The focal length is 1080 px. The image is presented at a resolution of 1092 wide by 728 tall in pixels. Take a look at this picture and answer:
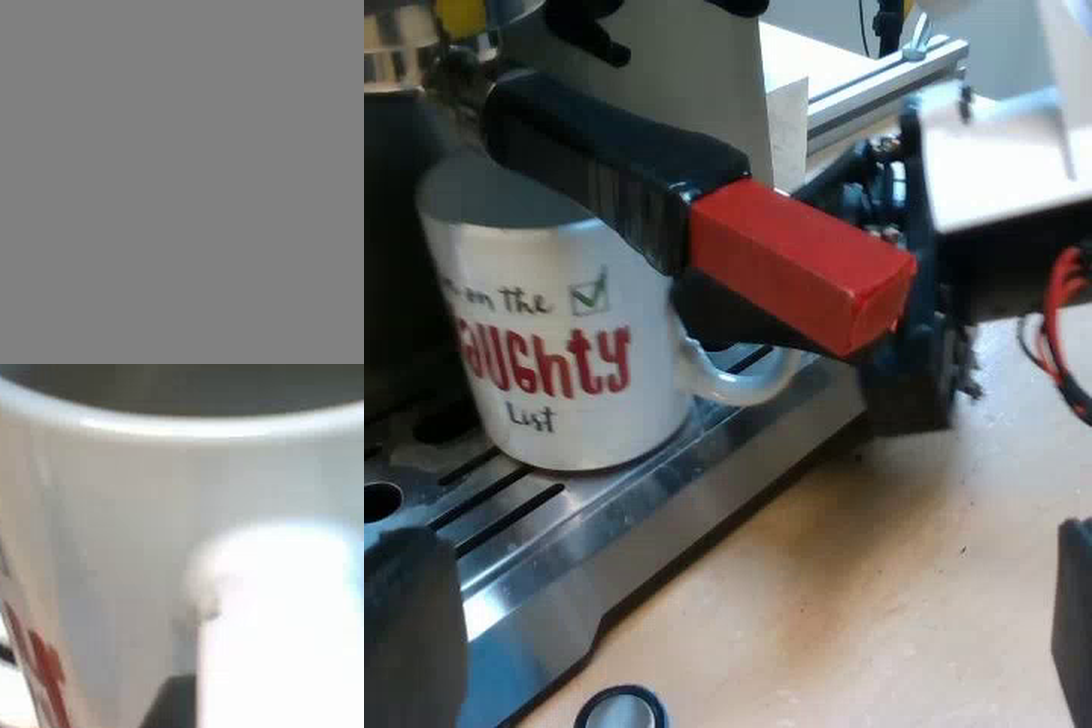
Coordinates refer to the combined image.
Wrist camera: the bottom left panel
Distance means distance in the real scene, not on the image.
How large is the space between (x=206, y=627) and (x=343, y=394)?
3.23 inches

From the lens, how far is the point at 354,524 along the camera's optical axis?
109 mm

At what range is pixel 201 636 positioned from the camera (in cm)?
10.4

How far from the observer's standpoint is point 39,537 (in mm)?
118

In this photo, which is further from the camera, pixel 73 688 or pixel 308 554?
pixel 73 688

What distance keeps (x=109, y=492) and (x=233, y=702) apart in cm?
2.6

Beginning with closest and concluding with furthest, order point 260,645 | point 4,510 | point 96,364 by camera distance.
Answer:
point 260,645, point 4,510, point 96,364

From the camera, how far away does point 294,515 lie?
0.11 metres

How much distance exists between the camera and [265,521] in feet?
0.35

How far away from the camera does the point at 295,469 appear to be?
0.337 ft

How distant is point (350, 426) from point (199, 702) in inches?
1.15

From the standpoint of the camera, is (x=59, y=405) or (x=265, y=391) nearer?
(x=59, y=405)

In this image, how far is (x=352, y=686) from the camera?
0.307ft

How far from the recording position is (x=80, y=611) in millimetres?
123

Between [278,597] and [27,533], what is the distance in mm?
31

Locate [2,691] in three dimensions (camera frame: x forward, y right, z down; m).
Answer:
(0.204, -0.033, 0.027)

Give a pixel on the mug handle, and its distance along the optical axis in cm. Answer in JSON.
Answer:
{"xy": [283, 647], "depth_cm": 9.8}

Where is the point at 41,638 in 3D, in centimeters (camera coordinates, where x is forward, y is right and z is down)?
(13.5, -1.7, 1.1)
